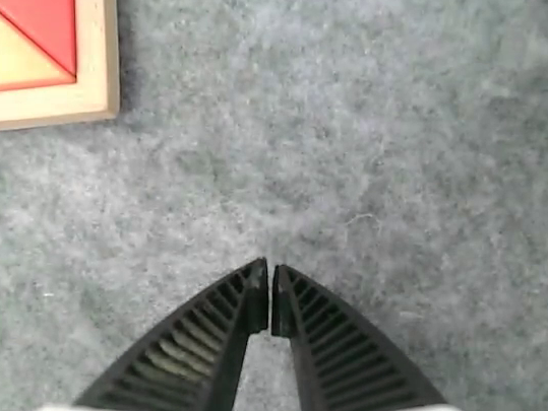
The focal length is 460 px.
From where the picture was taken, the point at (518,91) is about 13 cm away.
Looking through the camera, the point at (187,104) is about 14 cm away.
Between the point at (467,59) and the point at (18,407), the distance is 17 cm.
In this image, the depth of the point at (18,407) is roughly 14 cm.
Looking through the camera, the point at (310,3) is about 14 cm away.
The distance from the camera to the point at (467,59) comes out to 13 cm.
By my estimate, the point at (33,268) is 14 cm from the camera.
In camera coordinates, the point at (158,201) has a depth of 14 cm.
